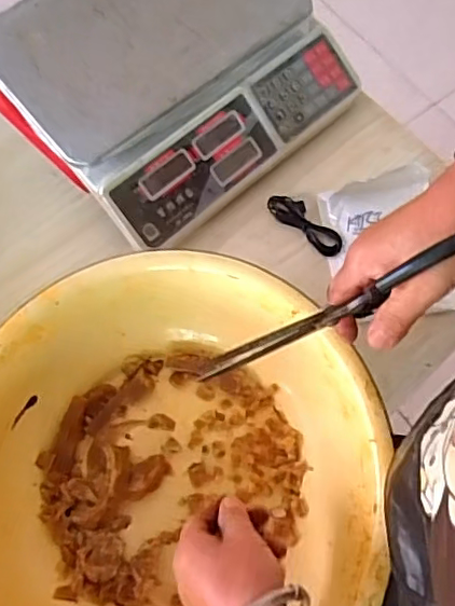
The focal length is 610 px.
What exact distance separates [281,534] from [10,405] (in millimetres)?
262

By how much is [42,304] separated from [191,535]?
21.6 cm

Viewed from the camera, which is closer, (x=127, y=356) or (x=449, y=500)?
(x=449, y=500)

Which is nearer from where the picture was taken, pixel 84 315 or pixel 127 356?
pixel 84 315

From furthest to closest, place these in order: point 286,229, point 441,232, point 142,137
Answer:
point 286,229 > point 142,137 > point 441,232

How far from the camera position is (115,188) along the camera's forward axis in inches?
23.76

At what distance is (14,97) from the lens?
609mm

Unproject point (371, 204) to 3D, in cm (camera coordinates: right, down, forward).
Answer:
(15.7, -10.9, 65.7)

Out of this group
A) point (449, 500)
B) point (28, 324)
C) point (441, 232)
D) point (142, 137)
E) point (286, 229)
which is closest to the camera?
point (449, 500)

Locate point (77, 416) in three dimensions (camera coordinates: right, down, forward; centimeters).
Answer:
(-13.7, 9.9, 58.6)

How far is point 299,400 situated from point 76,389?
213 millimetres

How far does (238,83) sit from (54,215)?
0.250 metres

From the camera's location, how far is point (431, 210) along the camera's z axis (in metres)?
0.374

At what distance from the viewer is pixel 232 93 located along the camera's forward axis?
626 mm

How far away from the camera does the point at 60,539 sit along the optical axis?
22.79 inches

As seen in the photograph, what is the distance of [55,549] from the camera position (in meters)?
0.576

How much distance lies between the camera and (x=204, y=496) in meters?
0.585

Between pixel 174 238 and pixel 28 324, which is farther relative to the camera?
pixel 174 238

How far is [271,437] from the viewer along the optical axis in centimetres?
59.9

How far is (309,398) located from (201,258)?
6.50 inches

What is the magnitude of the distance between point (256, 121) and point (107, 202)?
0.603ft

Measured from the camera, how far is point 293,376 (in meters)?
0.590

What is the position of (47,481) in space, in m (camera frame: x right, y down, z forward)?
(-0.160, 0.154, 0.585)
